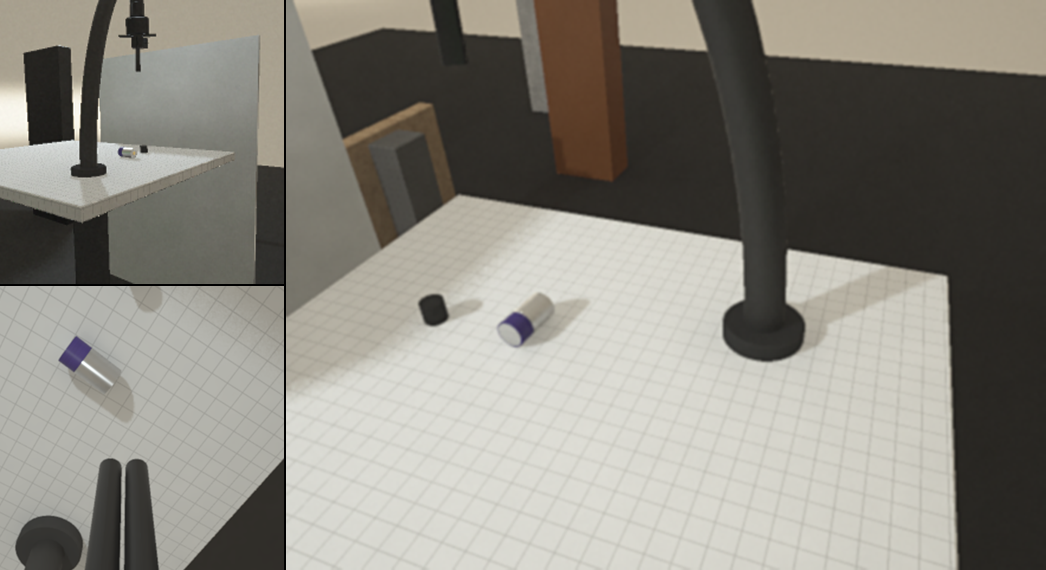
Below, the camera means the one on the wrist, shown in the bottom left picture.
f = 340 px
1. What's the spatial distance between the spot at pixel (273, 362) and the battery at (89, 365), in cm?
Approximately 20 cm.
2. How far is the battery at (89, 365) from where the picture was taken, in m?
It's about 0.34 m away.
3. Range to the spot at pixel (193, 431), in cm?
Depth: 41 cm.
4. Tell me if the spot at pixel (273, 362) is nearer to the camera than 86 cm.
yes
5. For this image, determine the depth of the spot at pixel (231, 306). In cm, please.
That's 36 cm.
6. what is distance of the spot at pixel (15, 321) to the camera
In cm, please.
Maybe 35 cm.
